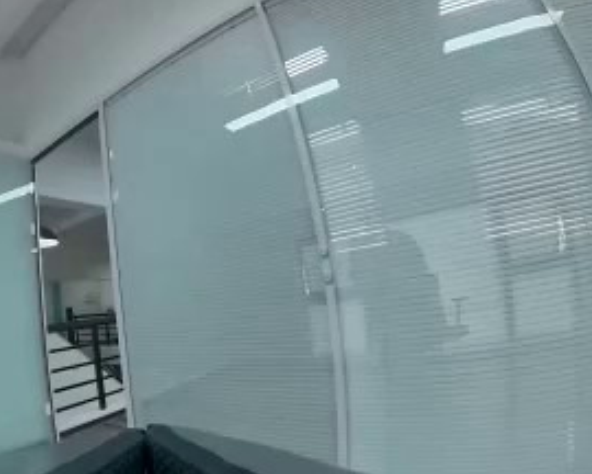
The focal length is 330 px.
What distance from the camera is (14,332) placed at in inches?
66.01

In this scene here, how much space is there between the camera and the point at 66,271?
7.404 ft

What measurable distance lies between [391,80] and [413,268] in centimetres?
70.8

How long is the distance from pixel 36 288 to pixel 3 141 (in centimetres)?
125.9

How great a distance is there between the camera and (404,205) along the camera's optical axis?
129.0 cm

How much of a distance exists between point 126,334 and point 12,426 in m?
1.21

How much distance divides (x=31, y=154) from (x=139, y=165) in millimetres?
1315

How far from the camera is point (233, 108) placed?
5.003 ft

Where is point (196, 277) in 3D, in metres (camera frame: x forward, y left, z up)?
(1.517, 0.456, -0.190)

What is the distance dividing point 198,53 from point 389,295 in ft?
4.78

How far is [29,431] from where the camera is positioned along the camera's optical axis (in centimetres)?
159.8

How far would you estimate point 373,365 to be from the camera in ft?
4.15

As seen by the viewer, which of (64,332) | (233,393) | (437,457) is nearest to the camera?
(437,457)

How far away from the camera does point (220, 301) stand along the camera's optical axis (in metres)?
1.47

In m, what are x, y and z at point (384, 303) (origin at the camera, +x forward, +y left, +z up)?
(1.279, -0.330, -0.236)

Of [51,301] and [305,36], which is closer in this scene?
[305,36]

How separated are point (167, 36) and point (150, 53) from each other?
0.486 ft

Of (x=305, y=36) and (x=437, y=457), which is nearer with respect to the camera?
(x=437, y=457)

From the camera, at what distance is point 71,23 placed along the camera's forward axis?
2.03m

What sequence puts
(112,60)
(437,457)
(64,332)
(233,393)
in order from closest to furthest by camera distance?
(437,457) < (233,393) < (112,60) < (64,332)

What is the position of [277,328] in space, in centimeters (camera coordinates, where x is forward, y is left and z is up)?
(138.3, 6.4, -37.4)

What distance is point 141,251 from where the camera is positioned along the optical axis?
1.63 metres

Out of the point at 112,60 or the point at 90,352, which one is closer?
the point at 112,60
